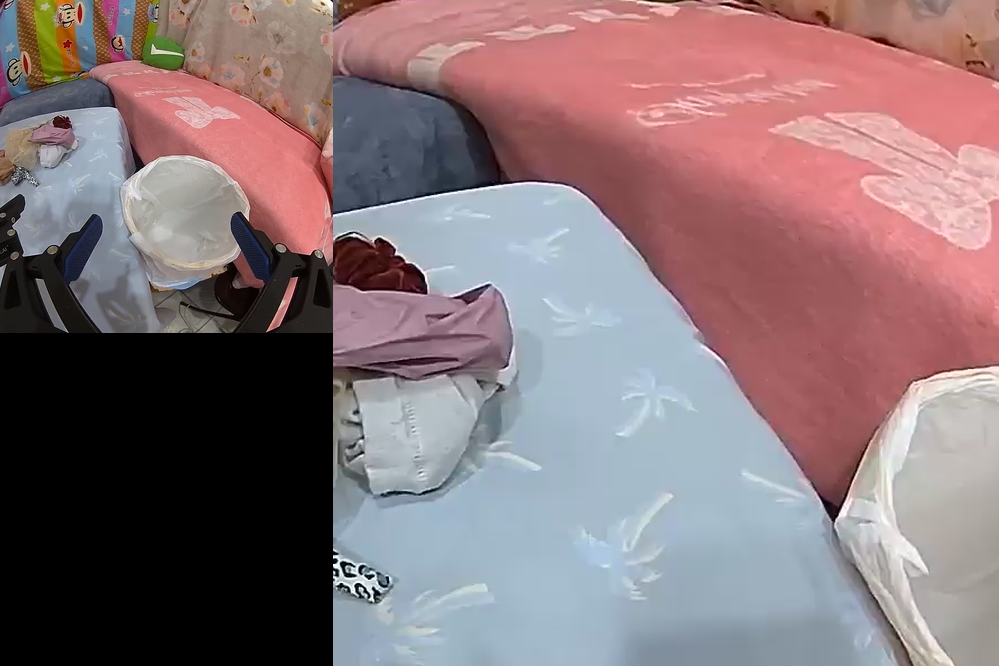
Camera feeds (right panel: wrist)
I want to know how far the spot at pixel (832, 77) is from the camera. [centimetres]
The spot at pixel (832, 77) is at a depth of 79.3 centimetres.
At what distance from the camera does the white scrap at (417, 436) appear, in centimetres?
The camera is separated from the white scrap at (417, 436) by 27.8 centimetres.
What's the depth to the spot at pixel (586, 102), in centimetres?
The spot at pixel (586, 102) lies at roughly 64.8 centimetres from the camera.
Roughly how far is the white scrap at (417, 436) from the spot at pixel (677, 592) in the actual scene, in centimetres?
A straight line from the white scrap at (417, 436) to the spot at pixel (677, 592) would be 12.8 centimetres long.
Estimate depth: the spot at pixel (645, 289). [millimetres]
Relative to the camera, the spot at pixel (645, 289) sits at a depth of 447 millimetres.
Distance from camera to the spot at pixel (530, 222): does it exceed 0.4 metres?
yes
